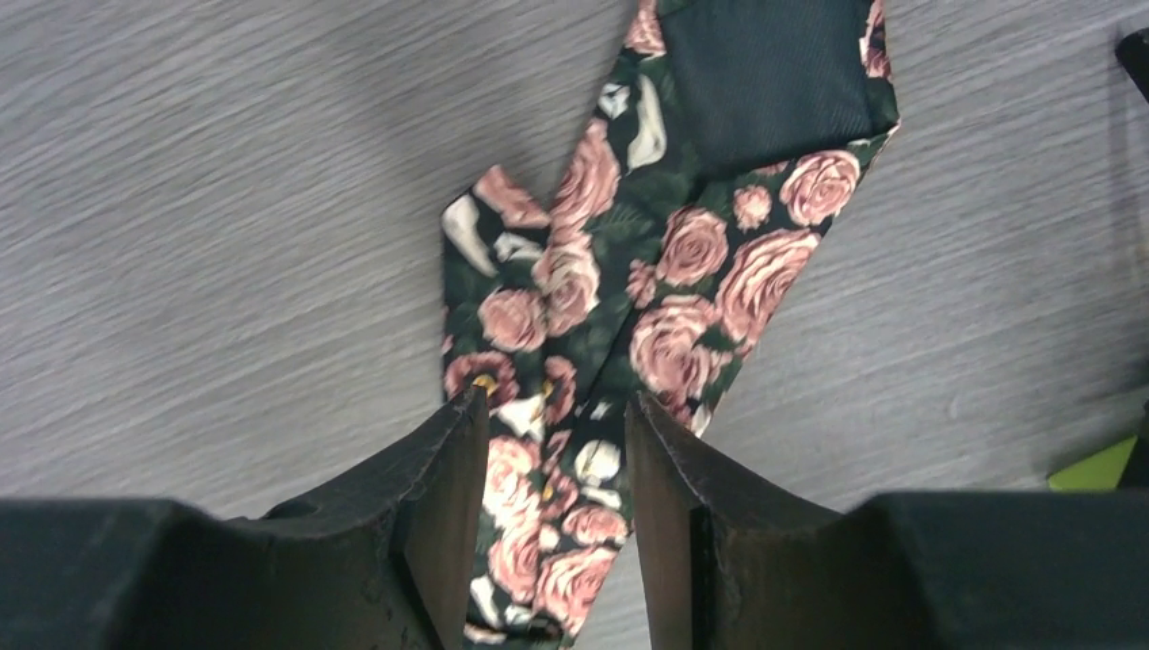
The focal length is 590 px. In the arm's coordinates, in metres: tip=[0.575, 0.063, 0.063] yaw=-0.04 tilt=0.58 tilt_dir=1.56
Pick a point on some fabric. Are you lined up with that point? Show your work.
Fabric: at (615, 290)
Spot straight below the gripper: (560, 354)
Error right in the image ≈ 0.017 m
Error up in the image ≈ 0.021 m
Image right, in the arm's axes = (cos(yaw), sin(yaw)) = (cos(-0.04), sin(-0.04)) = (0.999, -0.040)
Image up, in the arm's axes = (-sin(yaw), cos(yaw)) = (0.040, 0.999)
Move = error right × image right + error up × image up = 0.017 × (0.999, -0.040) + 0.021 × (0.040, 0.999) = (0.018, 0.020) m
New position = tip + move = (0.575, 0.063) + (0.018, 0.020) = (0.593, 0.083) m
Length of the move = √(0.018² + 0.020²) = 0.027 m
Lined up (within 0.02 m)? 0.027 ≥ 0.02, so no
